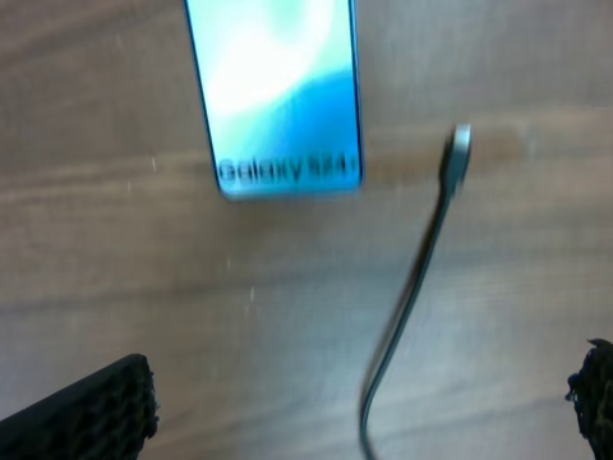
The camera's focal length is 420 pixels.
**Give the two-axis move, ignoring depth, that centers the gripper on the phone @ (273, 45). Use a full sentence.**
The lateral and vertical move bringing the gripper in line with the phone @ (273, 45) is 0.036 m left and 0.065 m up.

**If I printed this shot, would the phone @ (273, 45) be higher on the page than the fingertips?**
Yes.

